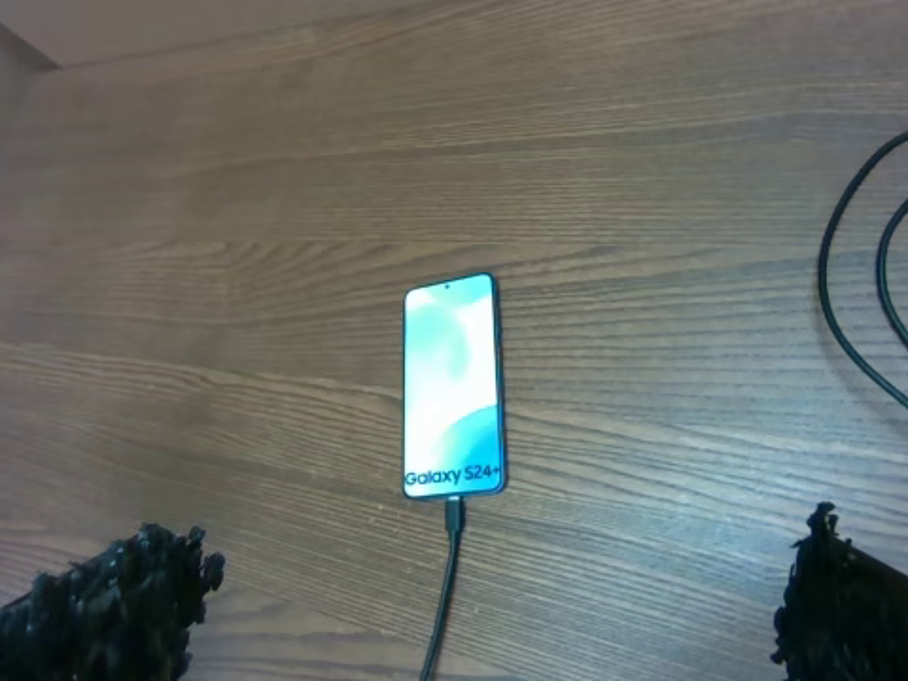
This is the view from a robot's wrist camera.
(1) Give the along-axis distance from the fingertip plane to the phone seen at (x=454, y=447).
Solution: Still 27.8 centimeters.
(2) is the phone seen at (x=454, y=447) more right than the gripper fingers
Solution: Nope
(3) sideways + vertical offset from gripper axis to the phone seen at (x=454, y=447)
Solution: Shift 3.1 centimeters to the left and 17.1 centimeters down.
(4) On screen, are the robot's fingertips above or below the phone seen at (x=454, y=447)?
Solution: In the picture, the robot's fingertips are below the phone seen at (x=454, y=447).
